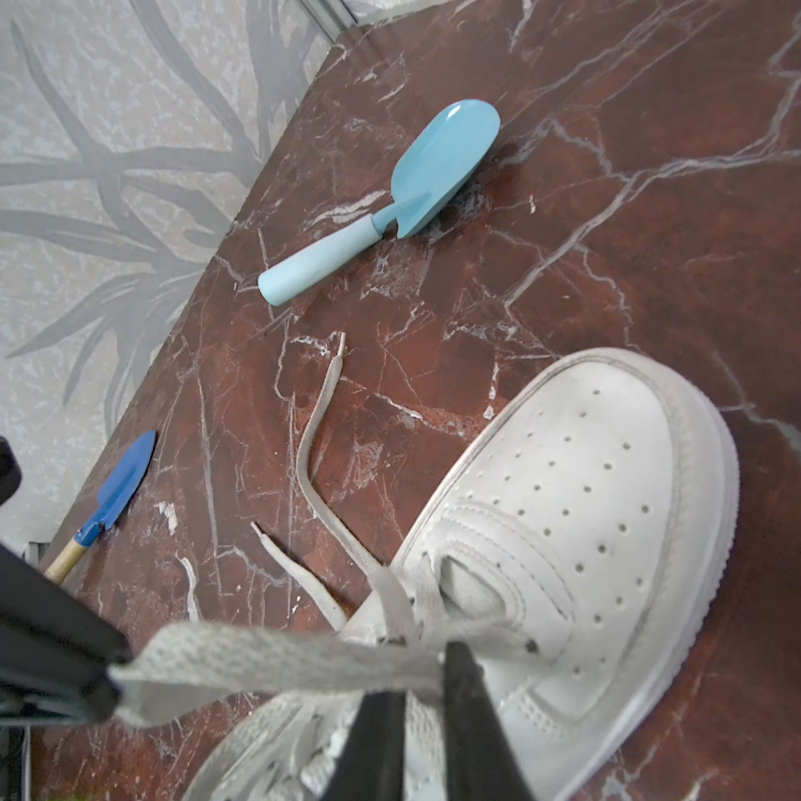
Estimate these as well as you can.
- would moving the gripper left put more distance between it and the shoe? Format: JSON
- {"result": true}
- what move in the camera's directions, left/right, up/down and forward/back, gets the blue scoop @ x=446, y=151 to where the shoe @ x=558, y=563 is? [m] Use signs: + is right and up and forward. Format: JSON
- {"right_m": 0.018, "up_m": -0.185, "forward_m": -0.170}
